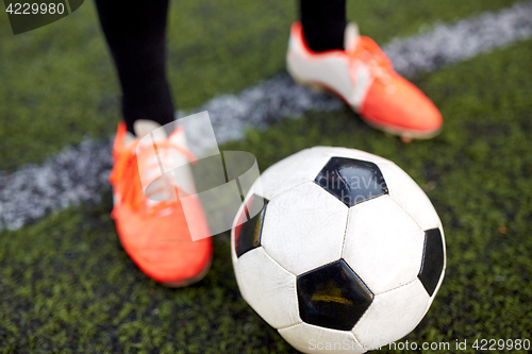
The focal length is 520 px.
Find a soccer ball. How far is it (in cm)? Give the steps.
Location: (337, 251)
Opposite edges: (244, 202), (433, 298)
Size in pixels = sqrt((433 - 244)**2 + (298 - 202)**2) = 212 px
Physical size ~ 20.7 cm
Distance from the camera = focal length * physical size / size in pixels = 520 * 20.7 / 212 = 50.8 cm
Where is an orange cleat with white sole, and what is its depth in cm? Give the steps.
Location: (159, 207)
Opposite edges: (135, 122), (180, 286)
Size in pixels = sqrt((180 - 135)**2 + (286 - 122)**2) = 170 px
Physical size ~ 21.6 cm
Distance from the camera = focal length * physical size / size in pixels = 520 * 21.6 / 170 = 66.1 cm
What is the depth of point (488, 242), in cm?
66.9
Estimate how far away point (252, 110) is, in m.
0.889
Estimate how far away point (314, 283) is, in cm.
49.1
